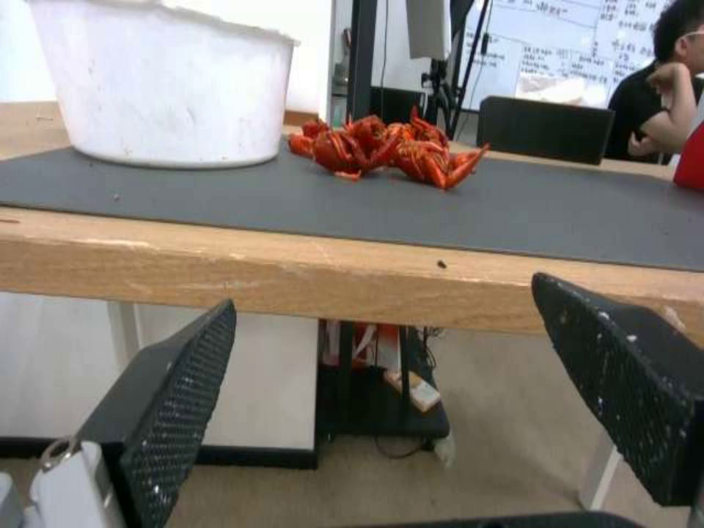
Does the surface at (x=329, y=336) lie farther from the camera than the dark mat at (x=512, y=213)? True or false?
true

Depth estimate for the white bowl at (x=168, y=88), please.
26 centimeters

is the surface at (x=315, y=98) more distant from the lens than the surface at (x=598, y=401)
True or false?
true

How far apart, point to point, are the white bowl at (x=168, y=88) and the dark mat at (x=512, y=213)?
27 centimeters

